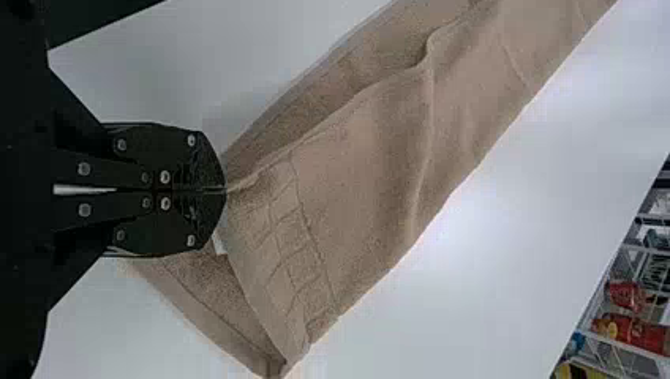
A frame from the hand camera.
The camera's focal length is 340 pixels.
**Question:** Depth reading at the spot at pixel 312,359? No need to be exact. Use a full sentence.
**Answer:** Seen from the camera, the spot at pixel 312,359 lies at a depth of 288 mm.

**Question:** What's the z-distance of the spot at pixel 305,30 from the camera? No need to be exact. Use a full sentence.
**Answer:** The image puts the spot at pixel 305,30 at a depth of 282 mm.

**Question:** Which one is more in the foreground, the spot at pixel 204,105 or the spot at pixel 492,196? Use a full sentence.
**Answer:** Checking the spot at pixel 204,105 against the spot at pixel 492,196, the one with less depth is the spot at pixel 204,105.

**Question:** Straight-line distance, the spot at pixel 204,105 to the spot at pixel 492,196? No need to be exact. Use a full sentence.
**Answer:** The segment joining the spot at pixel 204,105 and the spot at pixel 492,196 has a length of 335 mm.

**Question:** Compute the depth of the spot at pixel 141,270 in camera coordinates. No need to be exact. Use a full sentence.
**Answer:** The estimated depth of the spot at pixel 141,270 from the camera is 223 mm.

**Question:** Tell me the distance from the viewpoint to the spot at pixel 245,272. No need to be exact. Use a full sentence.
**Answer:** The camera sees the spot at pixel 245,272 at a depth of 248 mm.

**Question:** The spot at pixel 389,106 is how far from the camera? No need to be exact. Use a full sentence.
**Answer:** The spot at pixel 389,106 lies at roughly 308 mm from the camera.

